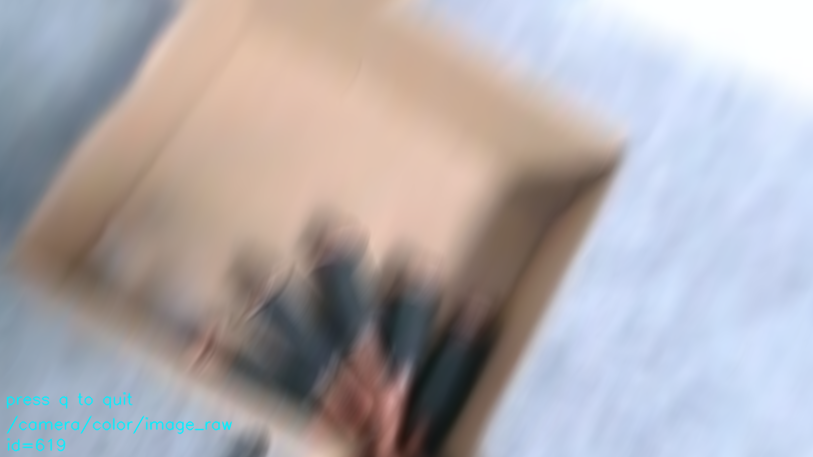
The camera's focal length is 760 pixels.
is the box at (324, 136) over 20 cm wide no
